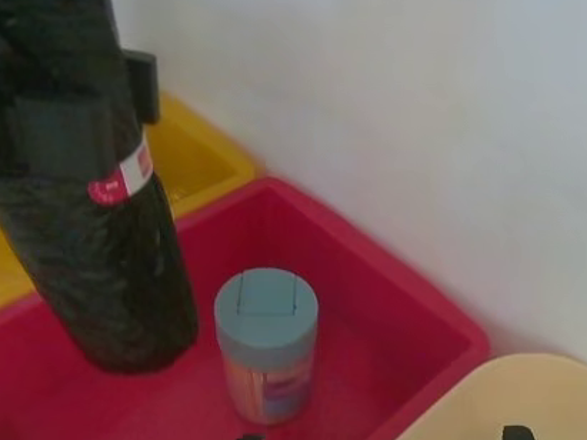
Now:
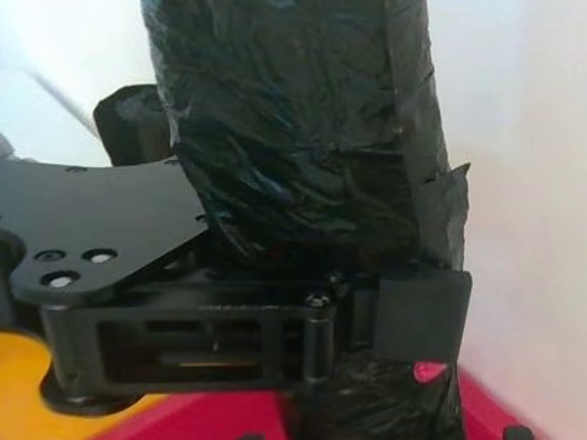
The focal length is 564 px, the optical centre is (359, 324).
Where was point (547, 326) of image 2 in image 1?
[436, 172]
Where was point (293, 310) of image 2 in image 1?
moved
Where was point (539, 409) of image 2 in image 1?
[437, 257]
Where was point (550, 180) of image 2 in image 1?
[422, 22]
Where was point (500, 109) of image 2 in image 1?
out of view
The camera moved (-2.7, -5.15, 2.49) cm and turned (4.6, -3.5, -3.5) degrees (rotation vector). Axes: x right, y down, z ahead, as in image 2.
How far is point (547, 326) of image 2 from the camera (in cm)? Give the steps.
Match in image 1: (436, 172)
Lens distortion: small
With the camera's turn undone = (436, 172) rotated by (-4.6, 3.5, 3.5) degrees = (477, 224)
Shift in y = 224 - 326 = -102 px
Pixels from centre = 224 - 324 = -100 px
Depth = (focal length × move down - pixels from centre × move ahead) / shift = (564 × (-5.15) - (-100) × 2.49) / (-102) = (-2904.6 - (-249)) / (-102) = -2655.6 / (-102) = 26.0 cm
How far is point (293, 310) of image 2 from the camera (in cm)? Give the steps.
Match in image 1: it moved, so can't triangulate
Depth by eye ≈ 10.1 cm
